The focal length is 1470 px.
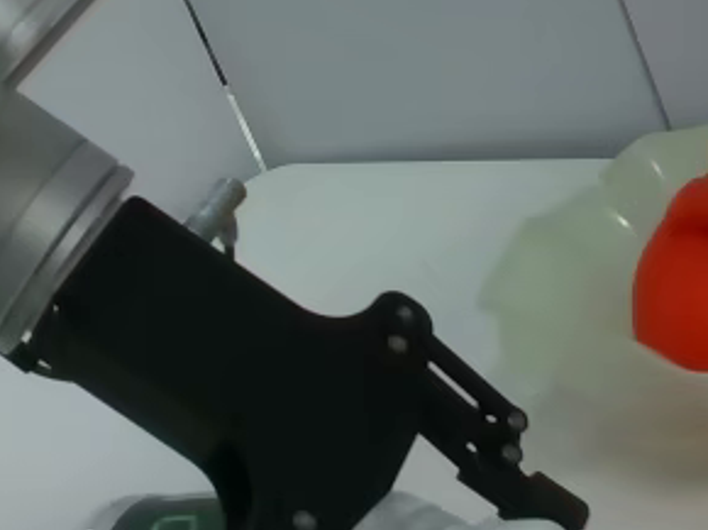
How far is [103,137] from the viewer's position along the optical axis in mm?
1020

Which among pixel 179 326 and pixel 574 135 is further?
pixel 574 135

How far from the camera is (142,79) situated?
1.035 meters

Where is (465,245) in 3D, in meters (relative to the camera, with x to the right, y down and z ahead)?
(0.057, -0.010, 0.762)

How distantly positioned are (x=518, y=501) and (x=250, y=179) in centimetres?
67.9

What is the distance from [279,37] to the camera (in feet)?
3.257

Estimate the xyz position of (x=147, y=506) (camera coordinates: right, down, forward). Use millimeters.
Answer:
(-65, 76, 470)

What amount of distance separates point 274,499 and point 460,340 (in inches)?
12.40

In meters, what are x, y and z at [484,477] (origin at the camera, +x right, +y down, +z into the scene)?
(0.036, 0.058, 0.412)

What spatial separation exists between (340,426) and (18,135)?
104 millimetres

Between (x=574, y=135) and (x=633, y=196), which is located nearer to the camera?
(x=633, y=196)

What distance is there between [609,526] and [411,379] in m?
0.128

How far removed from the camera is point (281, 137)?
1.061m

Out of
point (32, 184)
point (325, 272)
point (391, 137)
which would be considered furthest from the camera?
point (391, 137)

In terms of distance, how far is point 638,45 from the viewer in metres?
0.752

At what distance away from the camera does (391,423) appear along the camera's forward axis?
36.8 centimetres

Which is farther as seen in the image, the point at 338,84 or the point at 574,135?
the point at 338,84

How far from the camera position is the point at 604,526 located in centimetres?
47.6

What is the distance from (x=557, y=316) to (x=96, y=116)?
0.549 meters

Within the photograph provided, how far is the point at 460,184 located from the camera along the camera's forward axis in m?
0.852

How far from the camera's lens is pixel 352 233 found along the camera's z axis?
2.794 ft

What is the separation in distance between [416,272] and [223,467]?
15.96 inches

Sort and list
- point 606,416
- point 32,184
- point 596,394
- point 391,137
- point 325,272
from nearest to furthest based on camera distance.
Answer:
1. point 32,184
2. point 596,394
3. point 606,416
4. point 325,272
5. point 391,137
